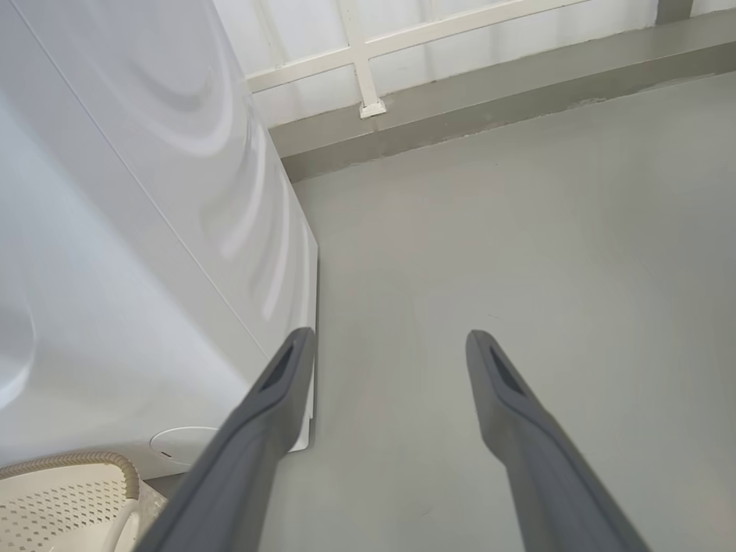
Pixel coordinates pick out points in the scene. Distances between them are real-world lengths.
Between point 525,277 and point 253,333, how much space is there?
41.3cm

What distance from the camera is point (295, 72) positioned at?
0.908 meters

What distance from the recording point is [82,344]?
0.992 ft

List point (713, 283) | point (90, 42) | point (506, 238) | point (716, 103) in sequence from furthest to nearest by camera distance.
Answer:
point (716, 103), point (506, 238), point (713, 283), point (90, 42)

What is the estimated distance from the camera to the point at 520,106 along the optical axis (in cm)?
91.9

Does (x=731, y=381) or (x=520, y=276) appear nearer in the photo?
(x=731, y=381)

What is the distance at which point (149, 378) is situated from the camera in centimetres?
33.9

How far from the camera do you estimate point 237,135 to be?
1.520 ft

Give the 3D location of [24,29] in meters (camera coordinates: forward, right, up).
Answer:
(0.199, -0.186, 0.133)

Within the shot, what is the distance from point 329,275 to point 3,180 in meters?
0.522

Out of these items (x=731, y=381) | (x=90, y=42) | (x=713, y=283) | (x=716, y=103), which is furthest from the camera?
(x=716, y=103)

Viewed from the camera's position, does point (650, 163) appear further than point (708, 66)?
No

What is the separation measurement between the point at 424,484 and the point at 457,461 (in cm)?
4.4

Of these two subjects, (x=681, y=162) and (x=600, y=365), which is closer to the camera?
(x=600, y=365)

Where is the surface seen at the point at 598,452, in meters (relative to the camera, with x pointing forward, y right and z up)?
(0.382, 0.238, -0.182)

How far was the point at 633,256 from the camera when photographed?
55.2 centimetres

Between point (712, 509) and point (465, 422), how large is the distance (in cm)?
23.5

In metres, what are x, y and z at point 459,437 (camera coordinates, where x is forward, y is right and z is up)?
(0.435, 0.106, -0.186)

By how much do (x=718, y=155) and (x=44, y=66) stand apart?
94.3 centimetres

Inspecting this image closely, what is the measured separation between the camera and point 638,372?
0.428 m

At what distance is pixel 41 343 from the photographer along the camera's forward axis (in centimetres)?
29.8

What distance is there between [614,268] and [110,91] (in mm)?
621

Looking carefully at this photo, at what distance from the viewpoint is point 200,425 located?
40.0cm
